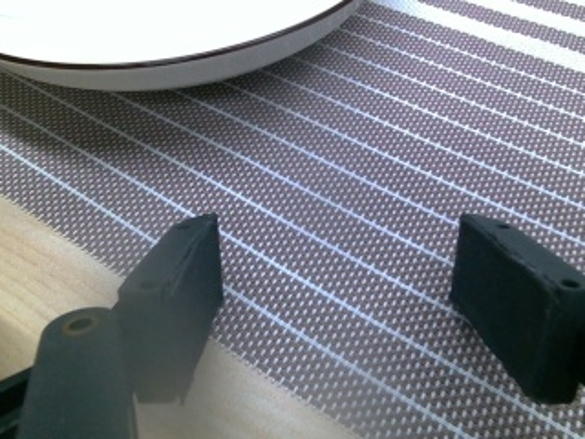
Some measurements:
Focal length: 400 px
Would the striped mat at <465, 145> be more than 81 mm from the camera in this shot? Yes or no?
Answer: Yes.
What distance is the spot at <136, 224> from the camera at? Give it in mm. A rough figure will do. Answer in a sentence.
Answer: That's 120 mm.
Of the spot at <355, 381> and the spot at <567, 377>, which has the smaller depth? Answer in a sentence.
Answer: The closer one is the spot at <567, 377>.
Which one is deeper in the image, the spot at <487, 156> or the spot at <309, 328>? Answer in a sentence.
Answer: I'd go with the spot at <487, 156>.
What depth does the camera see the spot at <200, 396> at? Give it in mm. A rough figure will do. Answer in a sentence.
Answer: It's 95 mm away.
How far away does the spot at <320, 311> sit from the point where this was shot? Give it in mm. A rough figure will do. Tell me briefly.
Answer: 105 mm from the camera.
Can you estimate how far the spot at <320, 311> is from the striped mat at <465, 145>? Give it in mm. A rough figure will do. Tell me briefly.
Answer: Just about 75 mm.
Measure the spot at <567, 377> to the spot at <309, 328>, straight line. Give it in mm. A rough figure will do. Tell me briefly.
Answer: About 57 mm, straight-line.
